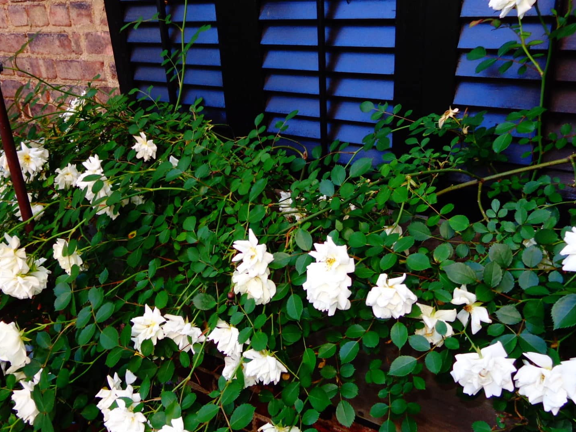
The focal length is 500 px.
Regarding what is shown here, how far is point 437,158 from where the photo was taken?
1273 mm

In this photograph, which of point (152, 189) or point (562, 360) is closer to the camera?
point (562, 360)

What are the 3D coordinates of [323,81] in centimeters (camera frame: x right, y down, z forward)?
(9, -36, 135)

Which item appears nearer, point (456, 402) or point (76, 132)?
point (456, 402)

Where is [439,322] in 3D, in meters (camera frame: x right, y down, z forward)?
(0.26, 0.19, 0.89)

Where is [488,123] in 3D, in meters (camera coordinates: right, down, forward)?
(0.47, -0.22, 1.20)

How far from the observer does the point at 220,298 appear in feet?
3.38

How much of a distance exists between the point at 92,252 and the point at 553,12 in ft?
3.64

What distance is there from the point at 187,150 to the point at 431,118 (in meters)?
0.61

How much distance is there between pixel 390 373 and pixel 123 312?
2.01ft

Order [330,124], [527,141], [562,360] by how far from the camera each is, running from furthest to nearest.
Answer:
[330,124]
[527,141]
[562,360]

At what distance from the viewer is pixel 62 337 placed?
108cm

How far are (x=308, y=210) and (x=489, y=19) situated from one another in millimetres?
560

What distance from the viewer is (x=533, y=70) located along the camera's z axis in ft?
3.60

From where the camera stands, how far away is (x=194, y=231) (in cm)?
110

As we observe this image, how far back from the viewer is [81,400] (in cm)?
115

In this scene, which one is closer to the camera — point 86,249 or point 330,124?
point 86,249

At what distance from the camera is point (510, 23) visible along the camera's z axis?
109cm

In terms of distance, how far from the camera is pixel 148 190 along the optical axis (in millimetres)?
1131

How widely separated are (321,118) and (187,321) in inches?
26.9

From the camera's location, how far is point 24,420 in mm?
1071

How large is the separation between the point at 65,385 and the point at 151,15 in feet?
3.83

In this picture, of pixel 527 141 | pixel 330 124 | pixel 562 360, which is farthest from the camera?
pixel 330 124
